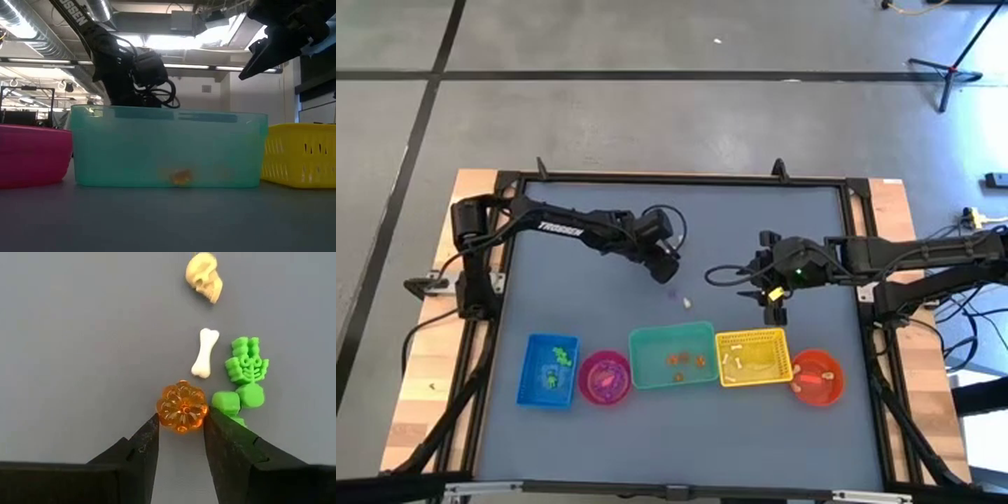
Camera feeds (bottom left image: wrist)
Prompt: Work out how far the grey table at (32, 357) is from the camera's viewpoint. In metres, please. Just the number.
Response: 0.107

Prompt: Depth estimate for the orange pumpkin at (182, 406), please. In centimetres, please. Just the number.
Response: 10.0

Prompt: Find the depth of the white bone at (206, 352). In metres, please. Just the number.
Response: 0.113

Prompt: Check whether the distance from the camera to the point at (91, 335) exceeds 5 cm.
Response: Yep.

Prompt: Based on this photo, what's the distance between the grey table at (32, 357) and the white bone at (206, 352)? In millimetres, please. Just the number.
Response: 85

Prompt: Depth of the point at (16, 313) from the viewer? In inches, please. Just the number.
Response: 4.2

